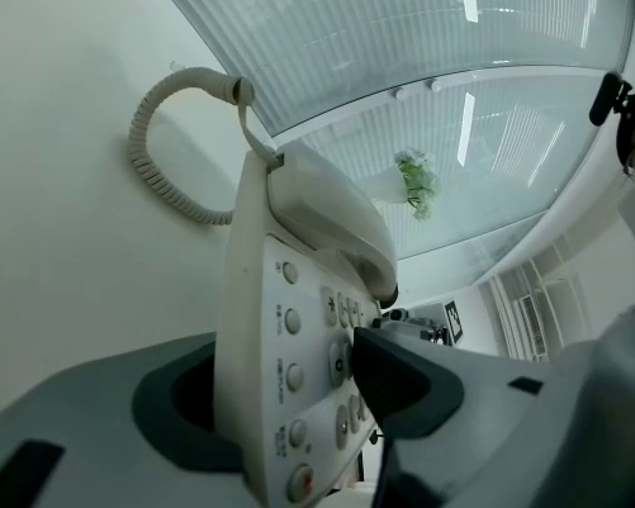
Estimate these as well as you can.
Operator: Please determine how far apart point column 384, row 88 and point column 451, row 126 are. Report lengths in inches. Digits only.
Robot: 10.6
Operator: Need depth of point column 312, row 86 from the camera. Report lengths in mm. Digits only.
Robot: 339
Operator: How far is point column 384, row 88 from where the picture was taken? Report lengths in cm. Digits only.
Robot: 34.9
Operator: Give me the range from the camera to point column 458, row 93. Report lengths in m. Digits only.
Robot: 0.354
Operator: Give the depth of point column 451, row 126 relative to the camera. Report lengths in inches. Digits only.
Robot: 17.7
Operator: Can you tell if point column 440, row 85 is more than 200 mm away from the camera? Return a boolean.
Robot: true
